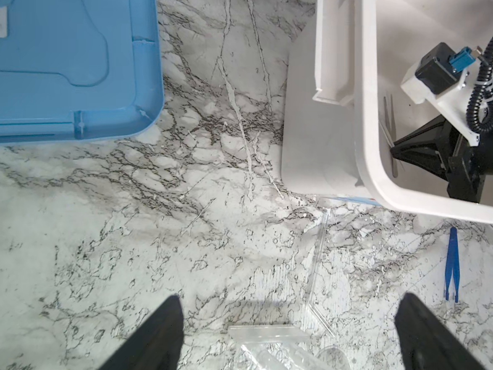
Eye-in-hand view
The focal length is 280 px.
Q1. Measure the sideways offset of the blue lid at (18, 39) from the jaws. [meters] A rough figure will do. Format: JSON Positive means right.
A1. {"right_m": -0.22}

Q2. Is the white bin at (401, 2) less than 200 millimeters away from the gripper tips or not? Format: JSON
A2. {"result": false}

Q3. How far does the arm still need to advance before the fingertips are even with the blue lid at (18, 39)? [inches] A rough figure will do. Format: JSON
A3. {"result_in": 7}

